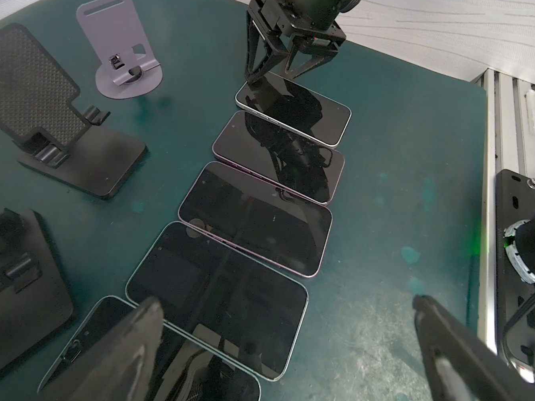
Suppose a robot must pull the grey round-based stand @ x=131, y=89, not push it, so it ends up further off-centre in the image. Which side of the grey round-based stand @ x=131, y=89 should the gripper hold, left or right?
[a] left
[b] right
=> a
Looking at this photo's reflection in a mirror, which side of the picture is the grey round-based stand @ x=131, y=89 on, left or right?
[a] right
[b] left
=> a
